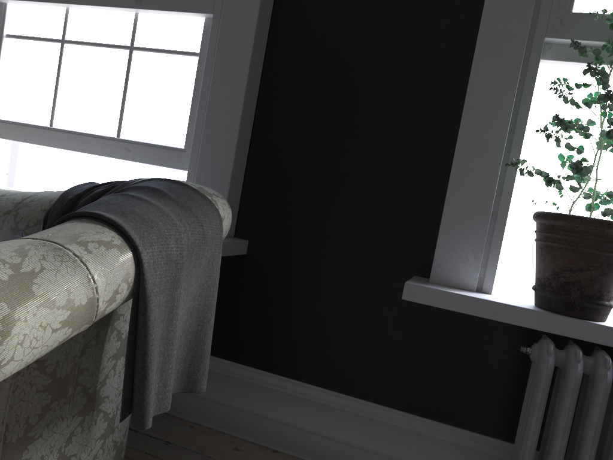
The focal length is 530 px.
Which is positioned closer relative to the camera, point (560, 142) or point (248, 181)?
point (560, 142)

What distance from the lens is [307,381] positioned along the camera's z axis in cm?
242

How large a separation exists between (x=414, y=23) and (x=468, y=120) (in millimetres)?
524

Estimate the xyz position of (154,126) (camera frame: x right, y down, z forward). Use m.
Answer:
(-0.75, -0.56, 2.61)

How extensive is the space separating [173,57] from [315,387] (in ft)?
5.59

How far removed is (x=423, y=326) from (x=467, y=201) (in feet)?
1.86

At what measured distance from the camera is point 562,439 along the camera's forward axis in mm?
1734

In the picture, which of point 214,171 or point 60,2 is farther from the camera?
point 60,2

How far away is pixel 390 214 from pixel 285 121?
64 centimetres

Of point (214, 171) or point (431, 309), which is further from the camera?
point (214, 171)

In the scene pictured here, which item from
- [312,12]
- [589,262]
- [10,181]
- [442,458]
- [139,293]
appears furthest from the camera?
[10,181]

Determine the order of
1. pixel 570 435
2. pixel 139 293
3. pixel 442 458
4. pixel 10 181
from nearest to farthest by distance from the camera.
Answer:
pixel 139 293 → pixel 570 435 → pixel 442 458 → pixel 10 181

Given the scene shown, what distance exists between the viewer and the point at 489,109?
202 centimetres

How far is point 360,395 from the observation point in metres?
2.34

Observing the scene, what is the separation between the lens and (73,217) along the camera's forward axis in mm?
1198

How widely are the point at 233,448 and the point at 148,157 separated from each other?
143cm

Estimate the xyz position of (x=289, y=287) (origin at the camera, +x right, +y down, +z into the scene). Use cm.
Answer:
(-8, 22, 244)

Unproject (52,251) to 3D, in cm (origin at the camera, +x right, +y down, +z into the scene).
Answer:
(-48, 2, 100)

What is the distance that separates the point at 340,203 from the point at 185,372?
1.16 m

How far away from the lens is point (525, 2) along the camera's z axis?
198 cm

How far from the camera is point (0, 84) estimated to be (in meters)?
2.91

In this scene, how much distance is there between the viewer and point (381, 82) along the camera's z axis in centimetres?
229

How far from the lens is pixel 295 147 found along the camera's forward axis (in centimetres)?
242
